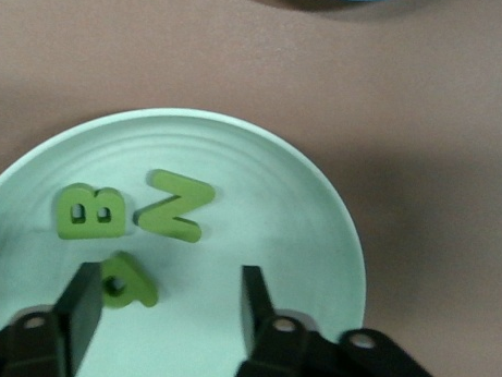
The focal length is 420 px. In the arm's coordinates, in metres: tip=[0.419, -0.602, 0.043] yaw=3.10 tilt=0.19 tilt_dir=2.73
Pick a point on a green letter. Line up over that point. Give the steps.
Green letter: at (158, 218)
Spot straight below the gripper: (161, 255)
Error right in the image ≈ -0.001 m
Error up in the image ≈ 0.022 m
Image right, in the arm's axes = (cos(yaw), sin(yaw)) = (cos(3.10), sin(3.10)) = (-0.999, 0.042)
Image up, in the arm's axes = (-sin(yaw), cos(yaw)) = (-0.042, -0.999)
Move = error right × image right + error up × image up = -0.001 × (-0.999, 0.042) + 0.022 × (-0.042, -0.999) = (0.000, -0.022) m
New position = tip + move = (0.419, -0.602) + (0.000, -0.022) = (0.419, -0.624) m
Length of the move = √(0.000² + (-0.022)²) = 0.022 m
Lined up before moving (within 0.02 m)? 0.022 ≥ 0.02, so no
